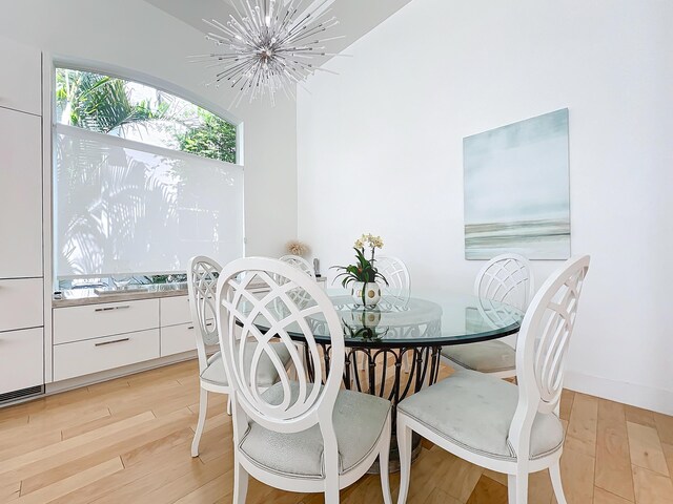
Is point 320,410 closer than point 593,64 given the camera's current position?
Yes

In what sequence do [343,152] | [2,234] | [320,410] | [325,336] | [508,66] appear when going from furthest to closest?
[343,152] → [508,66] → [2,234] → [325,336] → [320,410]

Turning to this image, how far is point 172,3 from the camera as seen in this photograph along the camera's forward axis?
2.92 metres

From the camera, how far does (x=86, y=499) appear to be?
124 cm

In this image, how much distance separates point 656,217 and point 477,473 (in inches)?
70.9

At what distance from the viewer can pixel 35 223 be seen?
2.04 metres

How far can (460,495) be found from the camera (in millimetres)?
1240

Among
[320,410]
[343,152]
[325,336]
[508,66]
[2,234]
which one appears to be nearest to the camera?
[320,410]

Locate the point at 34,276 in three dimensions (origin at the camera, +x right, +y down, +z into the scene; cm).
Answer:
(-201, 16, 203)

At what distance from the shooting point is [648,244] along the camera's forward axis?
1.85 meters

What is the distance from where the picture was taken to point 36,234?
6.71 ft

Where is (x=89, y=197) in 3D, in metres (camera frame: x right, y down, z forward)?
(-2.10, -0.46, 2.61)

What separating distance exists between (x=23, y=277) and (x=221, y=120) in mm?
2514

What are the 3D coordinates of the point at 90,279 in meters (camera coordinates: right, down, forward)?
(-2.14, 0.24, 2.67)

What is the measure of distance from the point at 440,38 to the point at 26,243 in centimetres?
364

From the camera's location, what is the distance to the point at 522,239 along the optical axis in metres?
2.31

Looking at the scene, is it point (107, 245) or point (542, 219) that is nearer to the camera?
point (542, 219)

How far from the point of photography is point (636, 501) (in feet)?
3.89

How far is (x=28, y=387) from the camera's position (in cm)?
204

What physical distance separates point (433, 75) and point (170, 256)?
3.12 metres

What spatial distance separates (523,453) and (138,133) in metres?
3.62

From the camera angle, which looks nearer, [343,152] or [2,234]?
[2,234]

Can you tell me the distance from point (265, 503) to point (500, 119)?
2.88 metres
